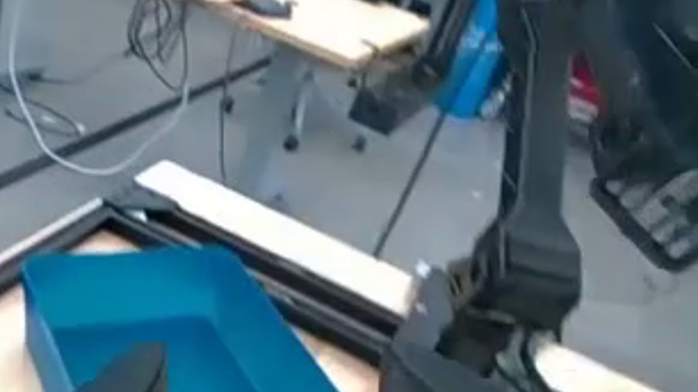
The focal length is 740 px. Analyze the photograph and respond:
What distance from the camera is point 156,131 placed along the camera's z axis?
9.814ft

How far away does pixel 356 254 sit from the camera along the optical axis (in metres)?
0.846

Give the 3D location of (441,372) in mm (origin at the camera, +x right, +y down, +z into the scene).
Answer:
(11, 22, 95)

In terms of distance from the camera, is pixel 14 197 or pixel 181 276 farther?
pixel 14 197

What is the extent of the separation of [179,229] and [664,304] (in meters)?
2.839

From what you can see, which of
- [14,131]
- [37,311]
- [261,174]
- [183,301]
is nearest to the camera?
[37,311]

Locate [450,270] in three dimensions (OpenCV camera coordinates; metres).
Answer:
(0.086, 0.067, 0.684)

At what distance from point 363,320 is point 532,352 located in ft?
0.518

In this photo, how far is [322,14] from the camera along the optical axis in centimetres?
217.8

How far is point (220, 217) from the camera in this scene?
0.816m

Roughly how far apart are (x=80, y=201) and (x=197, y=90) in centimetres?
128.3

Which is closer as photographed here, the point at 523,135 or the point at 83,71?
the point at 523,135

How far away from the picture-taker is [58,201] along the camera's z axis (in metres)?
2.282

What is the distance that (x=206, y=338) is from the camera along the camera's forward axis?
0.634 metres

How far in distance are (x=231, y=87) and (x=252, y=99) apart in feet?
0.520

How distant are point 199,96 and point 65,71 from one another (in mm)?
632

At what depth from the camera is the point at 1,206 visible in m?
2.145

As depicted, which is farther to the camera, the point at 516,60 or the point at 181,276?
the point at 516,60

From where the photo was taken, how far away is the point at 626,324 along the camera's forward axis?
293.6 cm

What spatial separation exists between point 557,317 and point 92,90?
2837 millimetres

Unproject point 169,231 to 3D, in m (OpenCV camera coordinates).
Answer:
(-0.184, 0.036, 0.738)

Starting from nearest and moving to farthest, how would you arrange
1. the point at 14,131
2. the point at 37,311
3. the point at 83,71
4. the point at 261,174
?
the point at 37,311, the point at 14,131, the point at 261,174, the point at 83,71

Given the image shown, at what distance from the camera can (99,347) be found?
572mm
